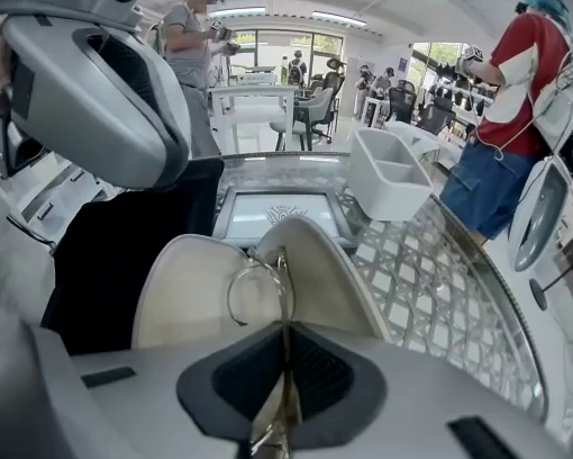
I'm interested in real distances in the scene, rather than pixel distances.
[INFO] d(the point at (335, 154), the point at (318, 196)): 20 centimeters
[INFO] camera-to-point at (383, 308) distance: 15 centimeters
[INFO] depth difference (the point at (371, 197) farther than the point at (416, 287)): 5 centimeters
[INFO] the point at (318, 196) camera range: 23 centimeters
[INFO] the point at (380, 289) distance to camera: 16 centimeters
